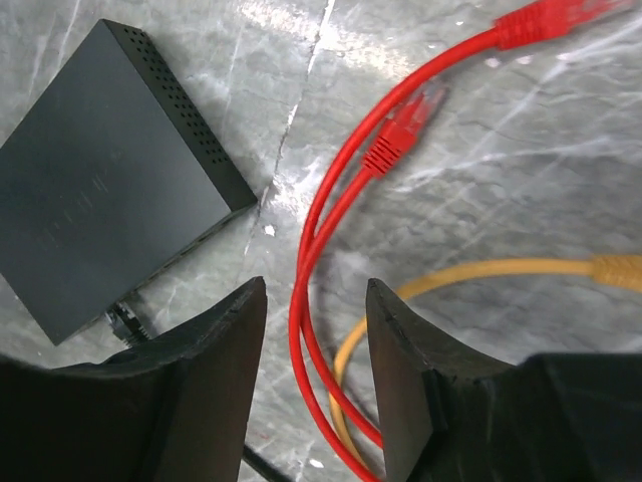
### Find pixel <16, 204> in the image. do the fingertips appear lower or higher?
lower

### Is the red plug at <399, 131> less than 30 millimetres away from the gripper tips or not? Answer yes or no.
no

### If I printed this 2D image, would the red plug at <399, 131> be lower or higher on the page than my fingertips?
higher

